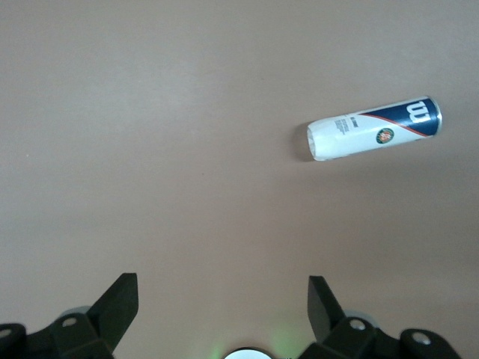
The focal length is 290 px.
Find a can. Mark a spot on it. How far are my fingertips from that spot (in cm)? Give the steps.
Where the fingertips would meet: pixel (223, 292), depth ≈ 16.4 cm
Can: pixel (412, 120), depth ≈ 48.1 cm
Forward = object depth − fingertip depth = 48.1 − 16.4 = 31.7 cm
Right of the fingertips ≈ 29.5 cm
Down from the fingertips ≈ -16.7 cm
Straight-line distance = √(forward² + right² + down²) = √(31.7² + 29.5² + (-16.7)²) = 46.4 cm
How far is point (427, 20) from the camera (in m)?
0.51
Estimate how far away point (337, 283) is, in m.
0.64
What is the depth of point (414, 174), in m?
0.58
